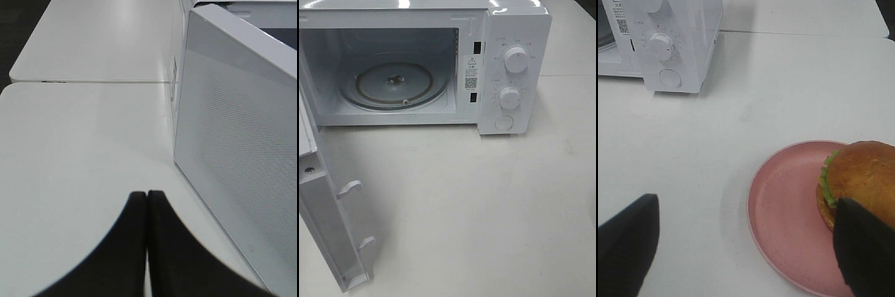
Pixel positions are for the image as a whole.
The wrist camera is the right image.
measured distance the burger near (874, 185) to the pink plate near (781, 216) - 13.2 cm
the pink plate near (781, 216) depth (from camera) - 38.1 cm
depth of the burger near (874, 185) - 28.3 cm
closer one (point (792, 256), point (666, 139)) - point (792, 256)
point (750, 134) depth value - 48.2 cm
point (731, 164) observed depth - 44.4 cm
